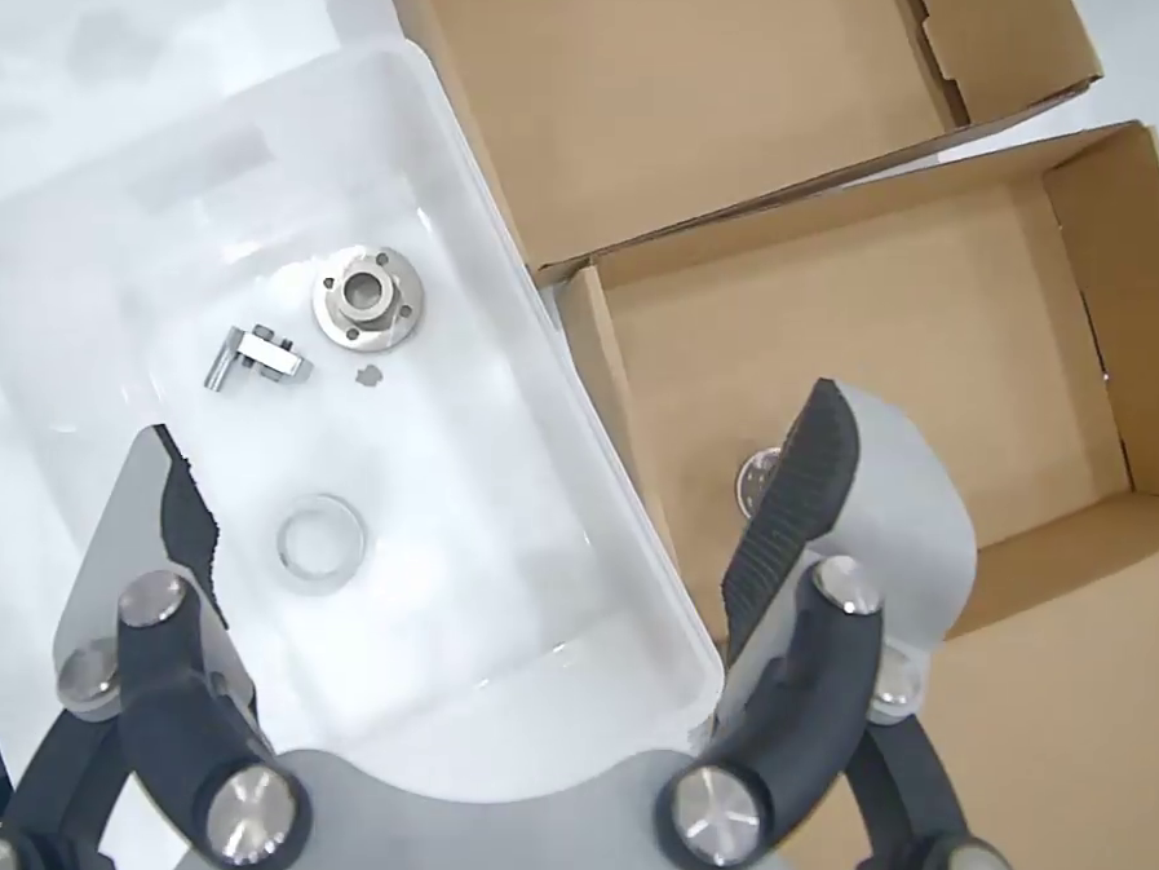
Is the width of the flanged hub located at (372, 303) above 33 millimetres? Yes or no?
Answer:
Yes.
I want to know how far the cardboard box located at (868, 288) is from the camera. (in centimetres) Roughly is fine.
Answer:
35 centimetres.
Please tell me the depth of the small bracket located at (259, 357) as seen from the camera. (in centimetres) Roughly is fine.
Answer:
32 centimetres.
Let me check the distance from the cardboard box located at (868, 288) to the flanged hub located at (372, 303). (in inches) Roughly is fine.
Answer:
11 inches.
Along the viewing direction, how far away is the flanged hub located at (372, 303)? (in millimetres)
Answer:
329 millimetres.
